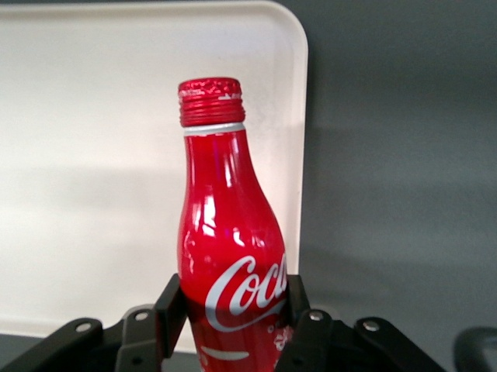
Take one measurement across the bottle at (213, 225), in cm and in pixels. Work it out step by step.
Real size ≈ 3.9 cm
Opposite edges: (179, 228), (277, 222)
Size in the image = √((277 - 179)² + (228 - 222)²) = 98 px
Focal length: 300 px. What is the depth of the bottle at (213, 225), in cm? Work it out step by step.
Depth = focal length · real size / size in the image = 300 · 3.9 / 98 = 11.9 cm
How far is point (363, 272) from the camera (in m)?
0.24
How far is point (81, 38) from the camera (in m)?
0.24
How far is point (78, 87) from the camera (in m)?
0.25
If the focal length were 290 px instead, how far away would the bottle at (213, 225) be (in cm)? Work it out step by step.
Depth = focal length · real size / size in the image = 290 · 3.9 / 98 = 11.5 cm
